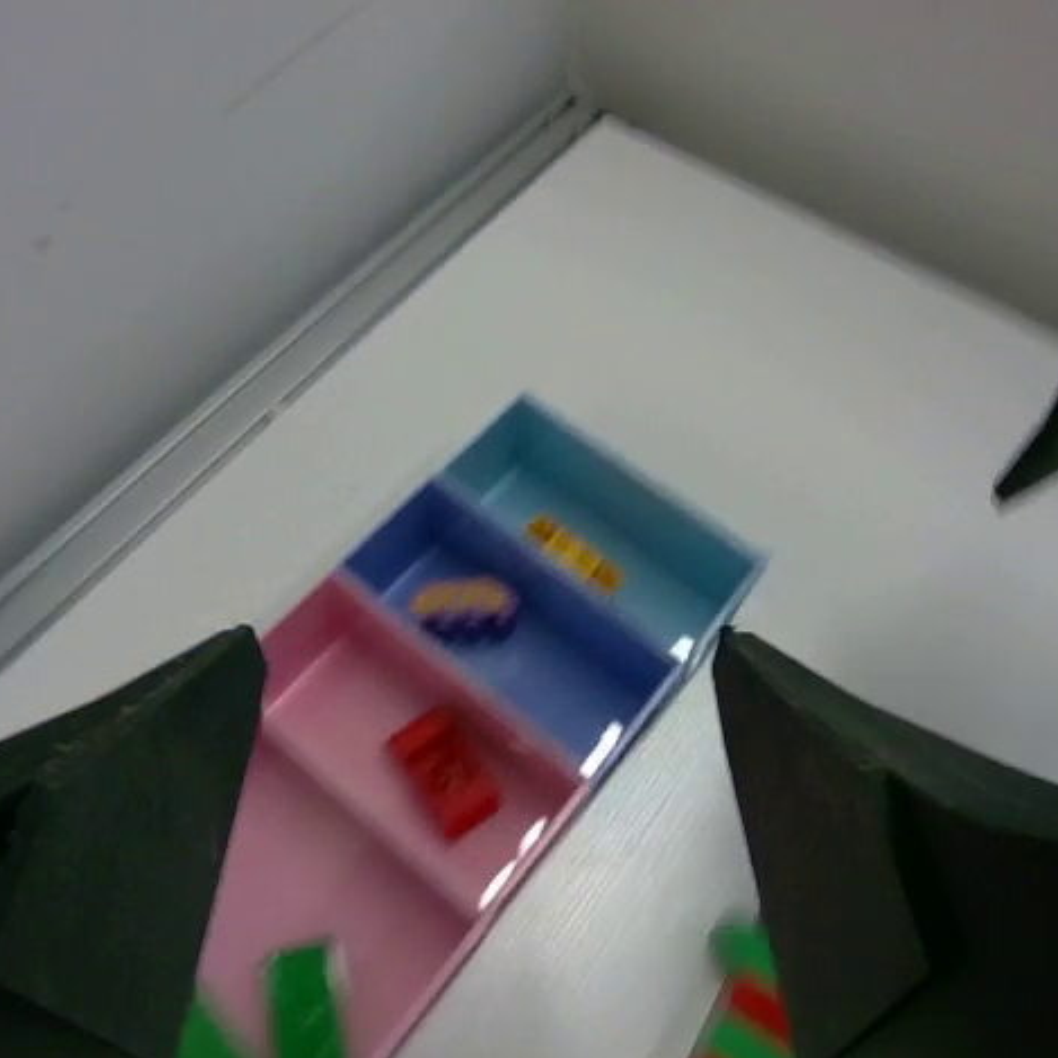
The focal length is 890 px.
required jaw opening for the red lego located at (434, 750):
1.4 in
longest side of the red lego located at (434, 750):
2.4 in
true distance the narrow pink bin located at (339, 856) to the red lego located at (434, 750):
2.7 in
